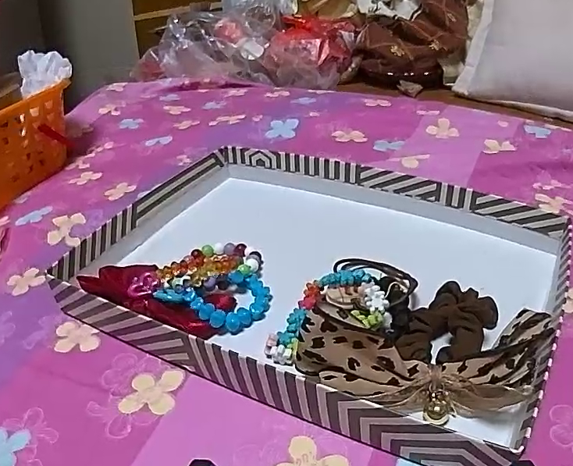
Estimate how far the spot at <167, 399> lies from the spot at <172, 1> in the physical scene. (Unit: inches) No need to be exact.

53 inches

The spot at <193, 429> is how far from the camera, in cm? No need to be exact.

24 centimeters

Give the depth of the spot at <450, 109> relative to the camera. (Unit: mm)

671 millimeters

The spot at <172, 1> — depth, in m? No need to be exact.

1.32 meters

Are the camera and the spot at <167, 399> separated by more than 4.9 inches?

yes

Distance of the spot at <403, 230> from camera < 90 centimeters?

yes

